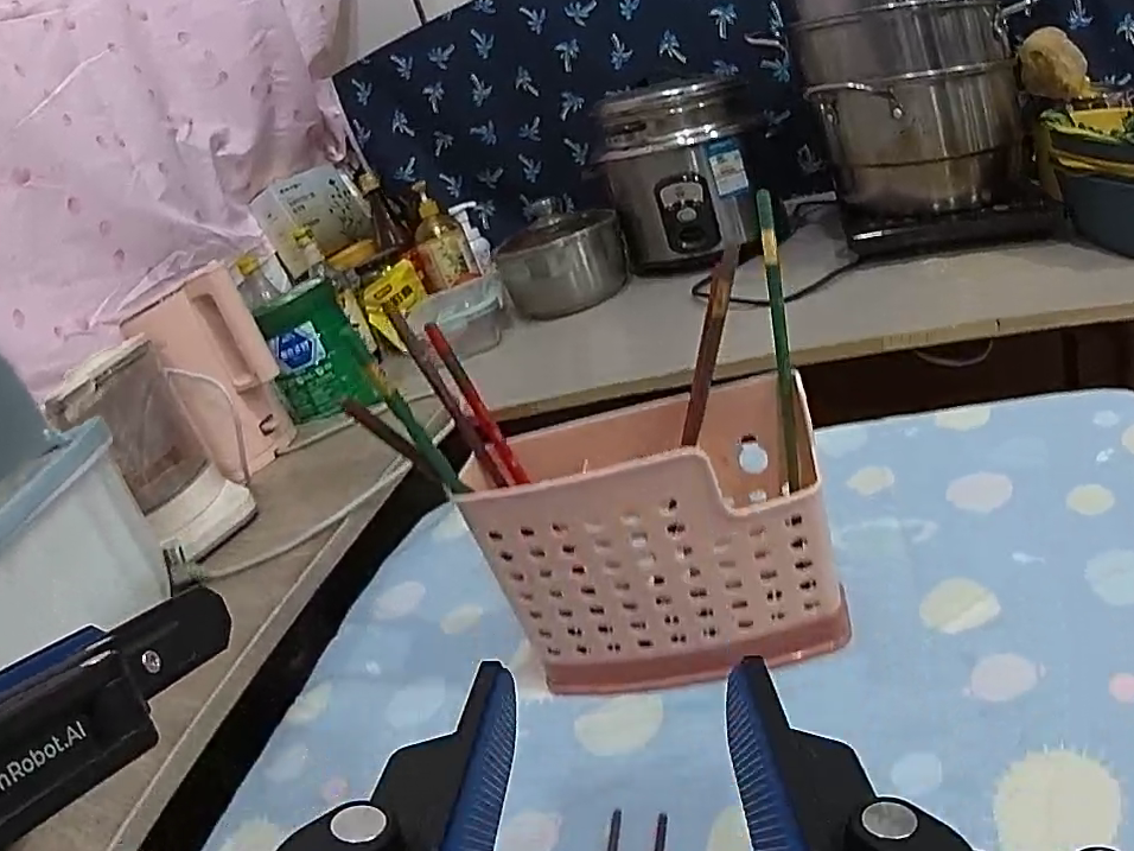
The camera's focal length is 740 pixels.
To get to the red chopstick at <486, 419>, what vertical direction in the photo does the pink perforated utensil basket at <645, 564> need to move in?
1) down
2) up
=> 2
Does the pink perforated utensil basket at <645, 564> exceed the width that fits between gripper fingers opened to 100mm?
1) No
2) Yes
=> 2
